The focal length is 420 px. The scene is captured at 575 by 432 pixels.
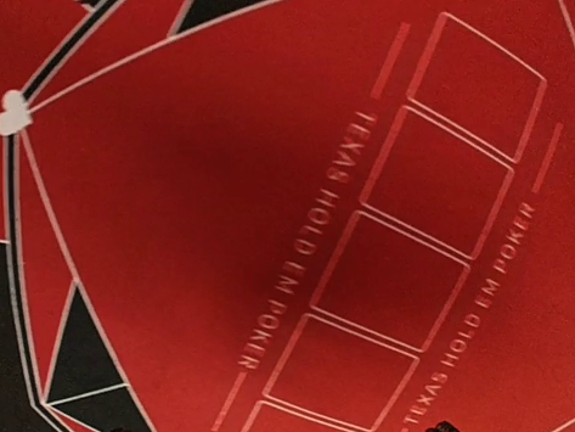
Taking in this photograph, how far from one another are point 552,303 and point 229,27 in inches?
6.03

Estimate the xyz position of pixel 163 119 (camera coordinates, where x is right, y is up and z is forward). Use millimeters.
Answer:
(-38, 30, 123)

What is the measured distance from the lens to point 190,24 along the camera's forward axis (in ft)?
0.39

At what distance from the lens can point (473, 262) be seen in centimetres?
13.3

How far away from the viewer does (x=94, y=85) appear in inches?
4.75

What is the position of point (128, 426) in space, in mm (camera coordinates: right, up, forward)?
(-61, -80, 136)

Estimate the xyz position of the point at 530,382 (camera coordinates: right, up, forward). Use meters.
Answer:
(0.101, -0.067, 0.141)

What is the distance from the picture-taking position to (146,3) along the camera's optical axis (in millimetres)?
118

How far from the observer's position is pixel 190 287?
0.427 ft

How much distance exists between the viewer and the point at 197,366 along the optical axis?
13.4cm

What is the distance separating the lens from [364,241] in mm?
131

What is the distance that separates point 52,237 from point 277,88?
90 mm

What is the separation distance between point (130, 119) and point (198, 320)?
6.9 centimetres

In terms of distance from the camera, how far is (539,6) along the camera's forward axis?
0.12m

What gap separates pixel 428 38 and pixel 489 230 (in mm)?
68

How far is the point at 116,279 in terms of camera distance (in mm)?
129

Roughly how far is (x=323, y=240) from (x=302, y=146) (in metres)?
0.03

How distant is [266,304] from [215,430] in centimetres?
5.4
